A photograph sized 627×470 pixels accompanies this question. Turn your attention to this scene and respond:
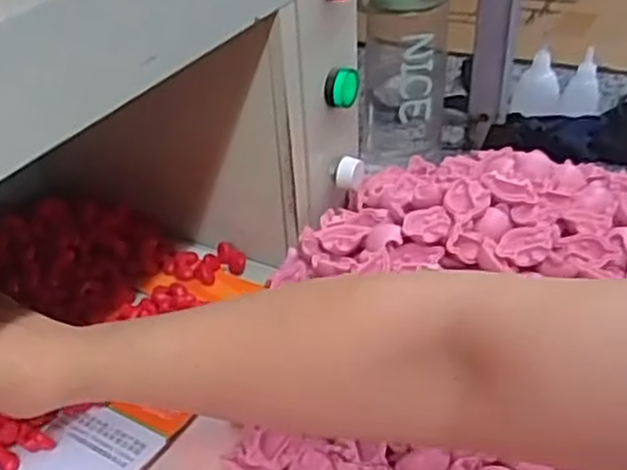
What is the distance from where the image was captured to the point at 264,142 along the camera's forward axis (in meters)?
0.527

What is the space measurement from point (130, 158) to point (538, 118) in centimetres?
39.9

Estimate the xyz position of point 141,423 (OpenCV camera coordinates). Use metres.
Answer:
(-0.110, 0.121, 0.450)

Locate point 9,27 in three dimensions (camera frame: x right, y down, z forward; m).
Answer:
(-0.127, -0.086, 0.298)

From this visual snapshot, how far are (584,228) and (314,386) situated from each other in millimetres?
272

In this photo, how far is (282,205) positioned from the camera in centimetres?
54.0

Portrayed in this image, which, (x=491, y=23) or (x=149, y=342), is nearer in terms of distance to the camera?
(x=149, y=342)

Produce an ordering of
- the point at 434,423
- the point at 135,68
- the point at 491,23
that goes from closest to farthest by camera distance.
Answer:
the point at 434,423
the point at 135,68
the point at 491,23

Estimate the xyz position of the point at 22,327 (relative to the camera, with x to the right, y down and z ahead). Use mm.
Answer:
(-164, 52, 391)

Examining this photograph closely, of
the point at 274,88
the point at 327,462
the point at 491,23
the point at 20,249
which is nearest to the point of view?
the point at 327,462

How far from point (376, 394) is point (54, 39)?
0.716 feet

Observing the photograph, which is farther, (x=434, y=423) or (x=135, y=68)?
(x=135, y=68)

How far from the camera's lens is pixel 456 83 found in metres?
0.906

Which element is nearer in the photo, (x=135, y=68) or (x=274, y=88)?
(x=135, y=68)

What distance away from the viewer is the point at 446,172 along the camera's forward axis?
1.932ft

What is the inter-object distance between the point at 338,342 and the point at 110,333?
5.22 inches

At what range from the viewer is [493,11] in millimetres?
693

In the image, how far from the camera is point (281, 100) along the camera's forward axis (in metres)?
0.491

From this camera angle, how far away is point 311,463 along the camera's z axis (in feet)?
1.398

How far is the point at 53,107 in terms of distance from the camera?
1.065ft

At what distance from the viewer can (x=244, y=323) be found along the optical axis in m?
0.364

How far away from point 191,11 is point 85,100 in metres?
0.091

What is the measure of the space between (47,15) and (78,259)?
0.306m
